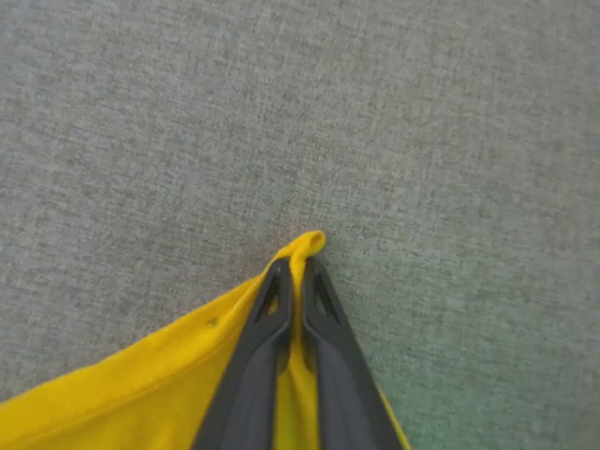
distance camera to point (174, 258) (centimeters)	9.3
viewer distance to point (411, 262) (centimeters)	9.9
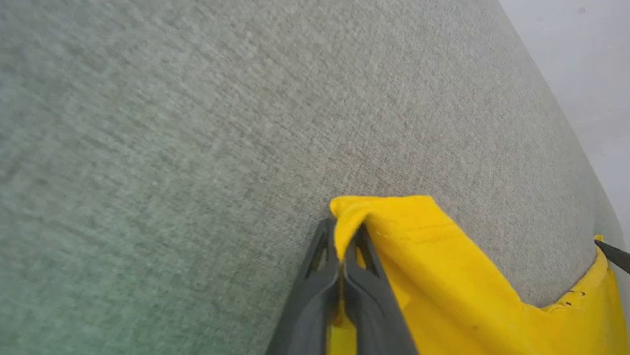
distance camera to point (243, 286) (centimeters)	9.7
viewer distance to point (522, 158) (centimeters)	22.4
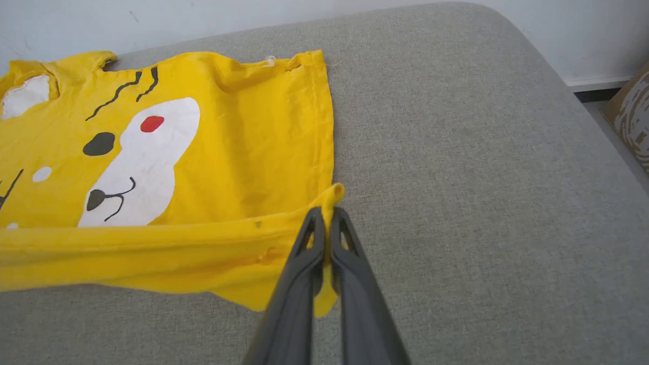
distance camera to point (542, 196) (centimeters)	19.8
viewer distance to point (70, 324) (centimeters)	18.7
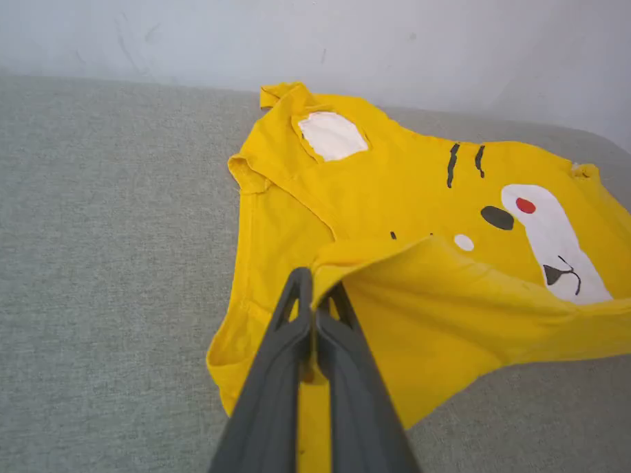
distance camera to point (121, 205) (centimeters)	24.8
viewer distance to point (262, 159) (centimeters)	29.4
